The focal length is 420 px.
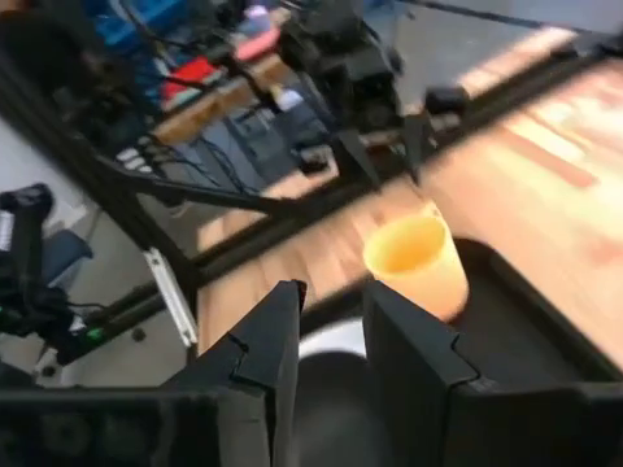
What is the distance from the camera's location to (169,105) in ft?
5.405

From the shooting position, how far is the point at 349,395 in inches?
14.79

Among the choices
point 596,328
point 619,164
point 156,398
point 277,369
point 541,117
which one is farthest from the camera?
point 541,117

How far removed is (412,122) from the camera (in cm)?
43.8

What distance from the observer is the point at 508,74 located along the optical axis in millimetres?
686

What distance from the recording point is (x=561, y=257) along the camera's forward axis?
432mm

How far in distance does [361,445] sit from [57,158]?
479 millimetres

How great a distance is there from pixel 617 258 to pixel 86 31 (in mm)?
1971

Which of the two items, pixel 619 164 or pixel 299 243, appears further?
pixel 299 243

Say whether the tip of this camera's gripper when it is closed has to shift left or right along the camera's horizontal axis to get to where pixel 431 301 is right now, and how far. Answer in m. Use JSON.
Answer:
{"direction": "right", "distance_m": 0.107}

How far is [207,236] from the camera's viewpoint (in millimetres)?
748

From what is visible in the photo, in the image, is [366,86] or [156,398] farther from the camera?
[366,86]

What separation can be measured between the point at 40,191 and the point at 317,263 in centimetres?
50.4

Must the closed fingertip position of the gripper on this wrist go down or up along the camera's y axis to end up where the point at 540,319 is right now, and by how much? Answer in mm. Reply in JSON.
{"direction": "down", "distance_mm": 60}

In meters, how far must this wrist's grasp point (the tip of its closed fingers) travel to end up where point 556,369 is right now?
0.332

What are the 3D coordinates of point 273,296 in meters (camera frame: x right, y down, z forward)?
(-0.009, 0.014, 0.094)

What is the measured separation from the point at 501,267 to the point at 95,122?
164.7cm

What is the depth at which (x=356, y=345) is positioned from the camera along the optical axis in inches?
14.66

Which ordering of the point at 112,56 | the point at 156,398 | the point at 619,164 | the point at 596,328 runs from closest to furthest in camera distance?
the point at 156,398 → the point at 596,328 → the point at 619,164 → the point at 112,56

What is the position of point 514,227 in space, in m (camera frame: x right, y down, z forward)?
(0.230, -0.007, 0.484)

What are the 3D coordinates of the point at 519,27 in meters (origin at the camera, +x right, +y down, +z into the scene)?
(1.174, -1.159, 2.396)

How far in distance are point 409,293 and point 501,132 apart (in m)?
0.345

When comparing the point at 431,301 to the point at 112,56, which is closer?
the point at 431,301

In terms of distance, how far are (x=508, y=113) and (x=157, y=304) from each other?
622 millimetres

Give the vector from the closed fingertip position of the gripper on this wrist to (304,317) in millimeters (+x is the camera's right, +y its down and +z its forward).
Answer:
(-16, 80, 389)

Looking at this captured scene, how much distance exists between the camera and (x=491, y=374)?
0.204 ft

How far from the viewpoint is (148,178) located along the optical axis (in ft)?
1.890
